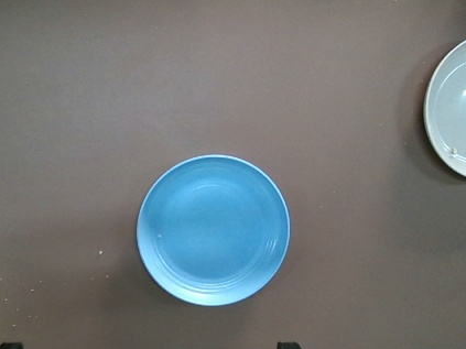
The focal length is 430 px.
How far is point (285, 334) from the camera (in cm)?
59.7
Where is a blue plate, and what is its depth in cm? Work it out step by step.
Position in the image: (213, 230)
Opposite edges: (159, 283), (267, 176)
Size in the image = sqrt((267 - 159)^2 + (283 - 176)^2) = 152 px
Real size ≈ 19.6 cm
Distance = focal length * real size / size in the image = 430 * 19.6 / 152 = 55.4 cm
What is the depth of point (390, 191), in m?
0.590
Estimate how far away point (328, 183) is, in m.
0.582
